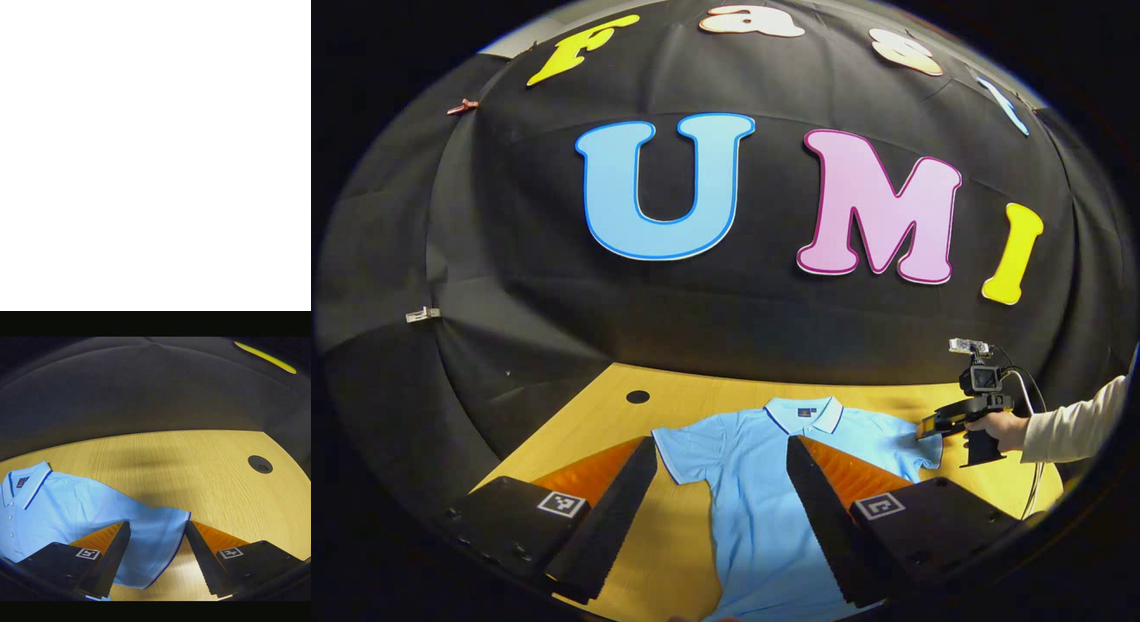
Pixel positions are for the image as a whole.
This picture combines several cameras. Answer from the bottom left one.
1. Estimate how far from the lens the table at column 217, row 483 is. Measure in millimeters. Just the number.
179
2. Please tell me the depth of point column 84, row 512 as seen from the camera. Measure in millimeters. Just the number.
152
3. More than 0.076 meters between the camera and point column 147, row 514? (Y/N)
Y
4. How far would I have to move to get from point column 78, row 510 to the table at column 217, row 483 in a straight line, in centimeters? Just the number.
21.1
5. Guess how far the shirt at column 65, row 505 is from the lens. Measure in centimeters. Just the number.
15.7
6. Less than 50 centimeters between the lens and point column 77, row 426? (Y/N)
Y
